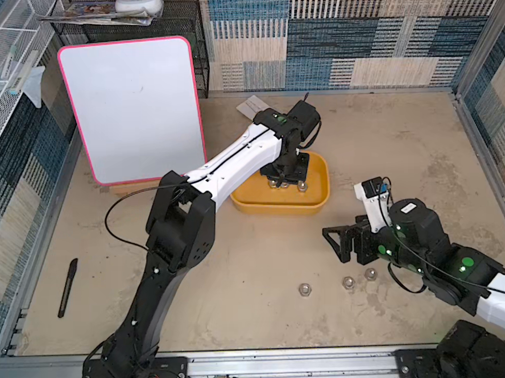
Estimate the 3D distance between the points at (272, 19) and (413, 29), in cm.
39.9
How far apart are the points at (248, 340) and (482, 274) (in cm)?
46.8
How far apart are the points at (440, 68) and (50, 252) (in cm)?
118.6
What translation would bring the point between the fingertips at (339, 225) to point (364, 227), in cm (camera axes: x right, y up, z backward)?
2.3, 2.1, 10.1
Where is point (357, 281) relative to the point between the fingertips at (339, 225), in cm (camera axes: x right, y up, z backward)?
5.5, -14.2, -7.6
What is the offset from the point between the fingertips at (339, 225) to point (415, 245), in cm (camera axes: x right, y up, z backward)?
7.8, 1.5, 19.0
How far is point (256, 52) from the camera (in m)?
1.154
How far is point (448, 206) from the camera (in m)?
0.982
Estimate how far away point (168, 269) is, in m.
0.588
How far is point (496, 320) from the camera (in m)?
0.526
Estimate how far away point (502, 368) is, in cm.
59.5
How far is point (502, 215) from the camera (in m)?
0.975
